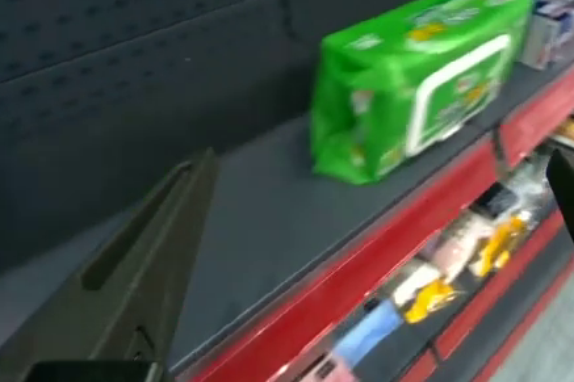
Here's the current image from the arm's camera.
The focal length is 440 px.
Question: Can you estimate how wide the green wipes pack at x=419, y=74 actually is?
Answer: 107 millimetres

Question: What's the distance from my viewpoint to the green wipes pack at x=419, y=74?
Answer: 283 millimetres

